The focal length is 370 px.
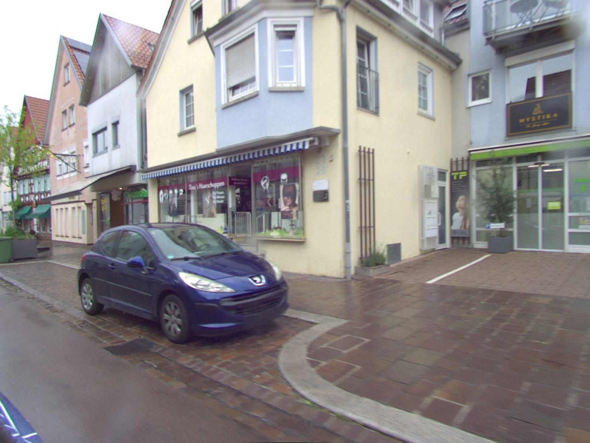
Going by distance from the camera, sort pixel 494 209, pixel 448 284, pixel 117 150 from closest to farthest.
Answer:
pixel 448 284 < pixel 494 209 < pixel 117 150

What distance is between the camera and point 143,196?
15.6 m

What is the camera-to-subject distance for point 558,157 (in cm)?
1058

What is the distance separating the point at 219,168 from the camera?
11.1m

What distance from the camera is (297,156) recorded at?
9326mm

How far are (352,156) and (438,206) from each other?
4.38 meters

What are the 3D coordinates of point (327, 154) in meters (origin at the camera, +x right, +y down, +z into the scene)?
(0.74, -1.48, 8.38)

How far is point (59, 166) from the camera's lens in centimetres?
2564

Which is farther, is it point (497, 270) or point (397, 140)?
point (397, 140)

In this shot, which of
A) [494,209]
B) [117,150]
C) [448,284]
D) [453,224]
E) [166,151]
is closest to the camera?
[448,284]

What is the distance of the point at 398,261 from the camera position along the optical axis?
32.5ft

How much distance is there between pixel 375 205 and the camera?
8.99 meters

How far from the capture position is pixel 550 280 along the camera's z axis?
23.4ft

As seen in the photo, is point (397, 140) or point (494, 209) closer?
point (397, 140)

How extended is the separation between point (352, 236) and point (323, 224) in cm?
71

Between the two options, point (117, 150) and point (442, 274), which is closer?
point (442, 274)

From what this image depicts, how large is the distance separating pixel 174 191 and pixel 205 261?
29.5ft

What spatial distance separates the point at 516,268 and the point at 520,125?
4.90 metres

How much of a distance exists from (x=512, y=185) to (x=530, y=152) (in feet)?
3.50

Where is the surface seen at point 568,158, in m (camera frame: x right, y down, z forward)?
(7.68, -1.70, 10.41)

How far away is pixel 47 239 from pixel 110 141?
19042mm

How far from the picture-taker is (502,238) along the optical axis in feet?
34.7

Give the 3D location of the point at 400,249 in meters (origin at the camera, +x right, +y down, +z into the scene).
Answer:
(2.85, 0.73, 9.97)
